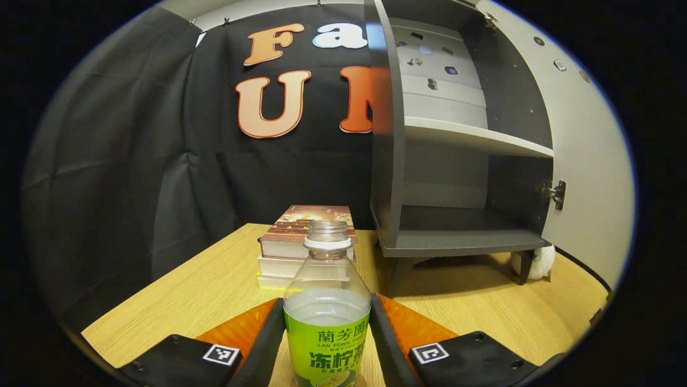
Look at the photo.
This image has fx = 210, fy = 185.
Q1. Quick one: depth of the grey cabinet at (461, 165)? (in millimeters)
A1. 489 millimeters.

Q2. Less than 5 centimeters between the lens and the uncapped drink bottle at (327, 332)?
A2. Nope.

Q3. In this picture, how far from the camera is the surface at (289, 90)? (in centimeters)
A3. 69.4 centimeters.

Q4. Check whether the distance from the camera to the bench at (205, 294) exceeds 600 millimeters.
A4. Nope.

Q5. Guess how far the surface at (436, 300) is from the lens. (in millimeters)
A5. 309 millimeters.

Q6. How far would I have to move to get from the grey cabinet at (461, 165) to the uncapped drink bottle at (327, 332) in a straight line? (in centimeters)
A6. 54.6 centimeters.

